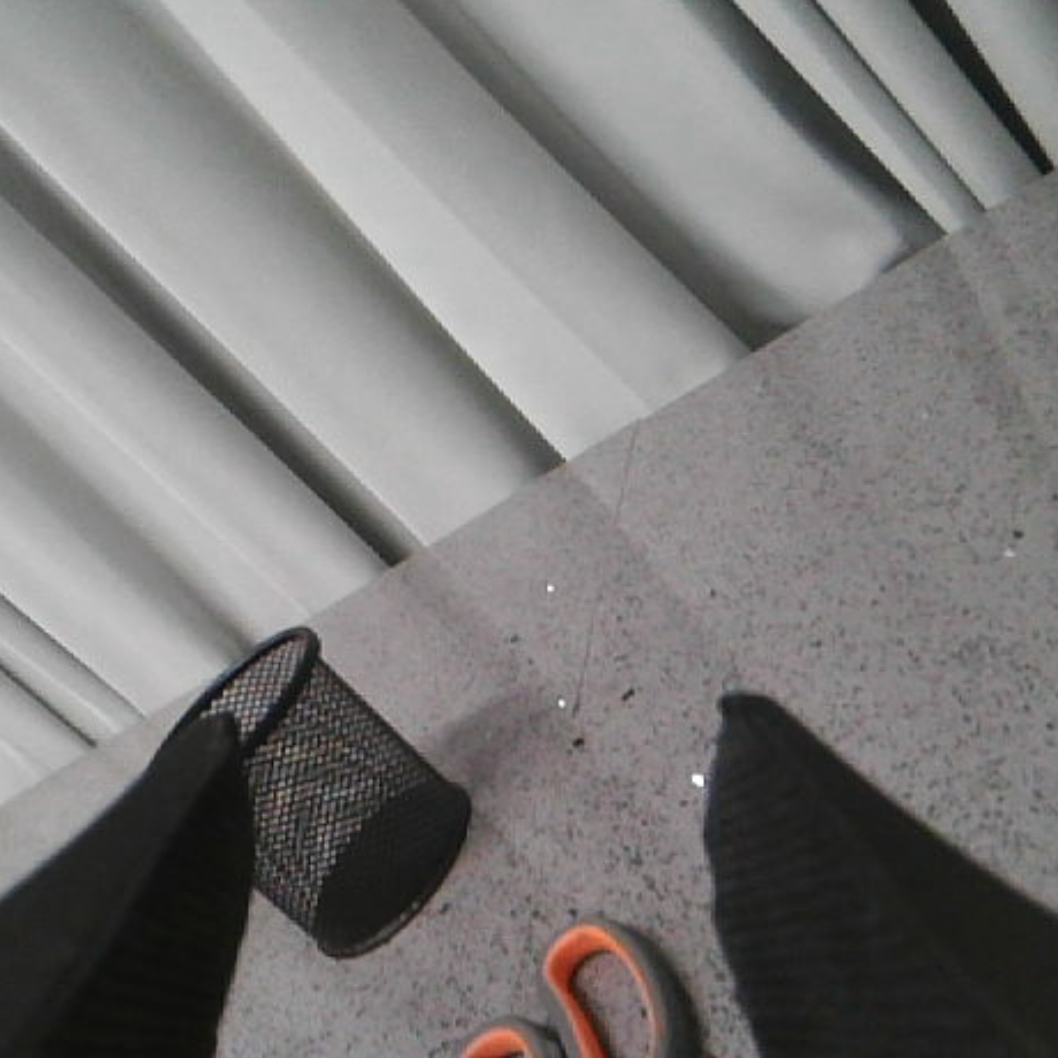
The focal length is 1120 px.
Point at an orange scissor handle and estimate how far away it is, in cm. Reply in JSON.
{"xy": [601, 990], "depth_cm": 32.8}
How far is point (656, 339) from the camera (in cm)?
62.1
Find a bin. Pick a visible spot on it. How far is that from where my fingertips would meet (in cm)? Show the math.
Where the fingertips would meet: pixel (488, 787), depth ≈ 11.7 cm
Bin: pixel (341, 826), depth ≈ 40.6 cm
Ahead = object depth − fingertip depth = 40.6 − 11.7 = 28.9 cm
Right of the fingertips ≈ -5.1 cm
Down from the fingertips ≈ 9.2 cm
Straight-line distance = √(ahead² + right² + down²) = √(28.9² + (-5.1)² + 9.2²) = 30.8 cm
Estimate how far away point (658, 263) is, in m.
0.625
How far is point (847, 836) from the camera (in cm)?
8.3
